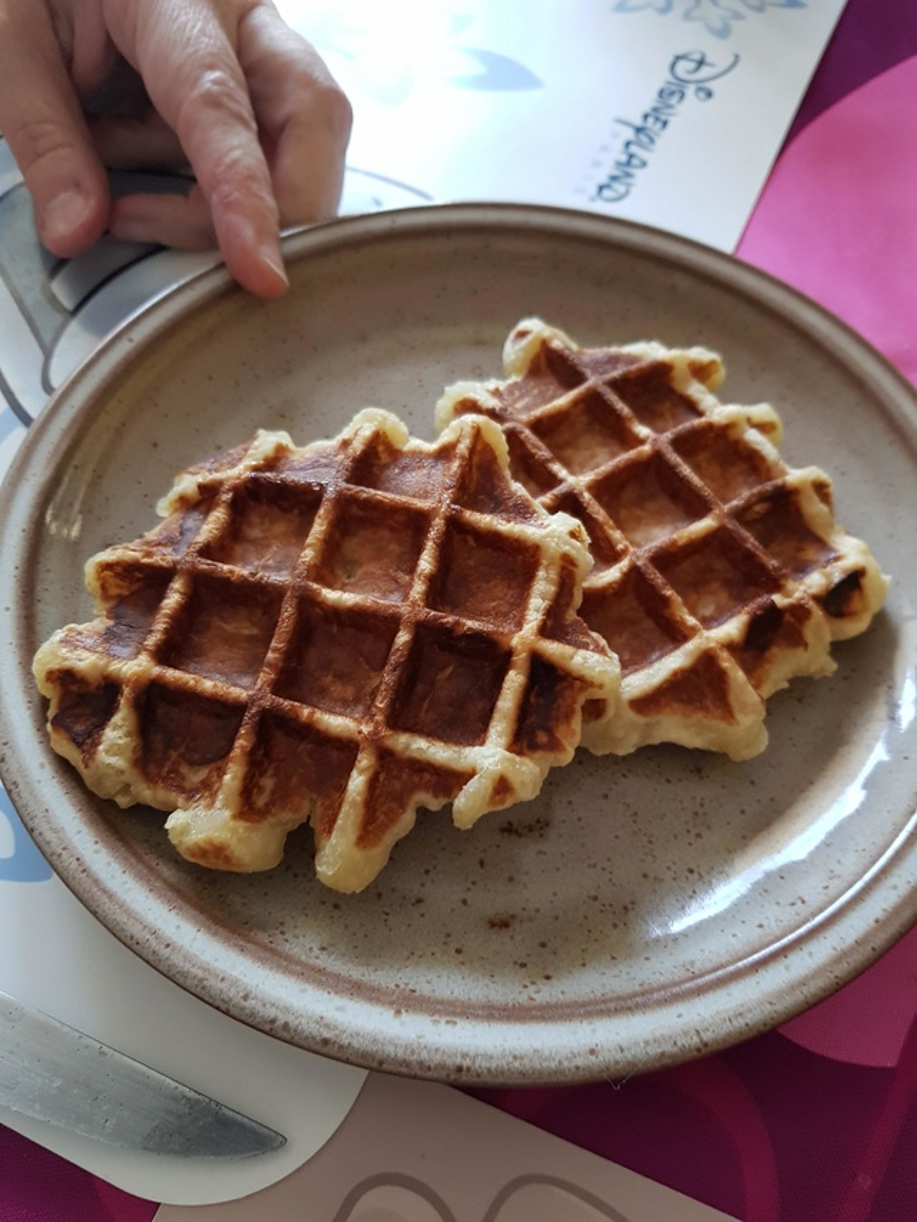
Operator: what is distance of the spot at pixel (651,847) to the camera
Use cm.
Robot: Close to 25.8 cm.
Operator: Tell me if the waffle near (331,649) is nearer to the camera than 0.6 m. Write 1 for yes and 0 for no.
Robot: 1
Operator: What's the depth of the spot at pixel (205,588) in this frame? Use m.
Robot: The spot at pixel (205,588) sits about 0.266 m away.
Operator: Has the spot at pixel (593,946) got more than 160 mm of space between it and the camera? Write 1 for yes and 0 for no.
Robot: 1
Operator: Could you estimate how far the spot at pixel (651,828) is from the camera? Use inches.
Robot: I'd say 10.3 in.
